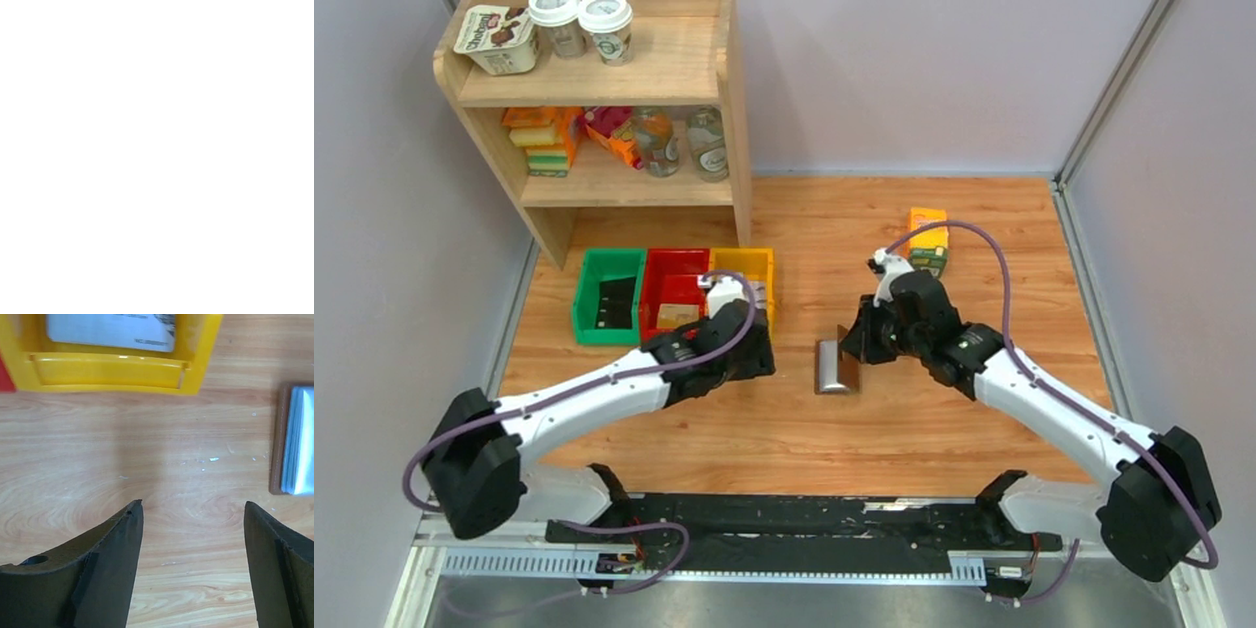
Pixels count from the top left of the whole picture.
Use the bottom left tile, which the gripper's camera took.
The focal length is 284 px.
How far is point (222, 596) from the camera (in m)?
0.274
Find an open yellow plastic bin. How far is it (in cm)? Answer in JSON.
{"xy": [110, 369], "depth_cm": 17.9}
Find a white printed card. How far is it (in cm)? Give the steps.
Pixel: (110, 330)
Endpoints: (47, 332), (174, 332)
Span in the image = 174 - 47 = 127 px
Real span ≈ 8.7 cm
Depth = focal length * real span / span in the image = 284 * 8.7 / 127 = 19.5 cm
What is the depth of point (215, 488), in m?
0.255
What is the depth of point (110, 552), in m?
0.090
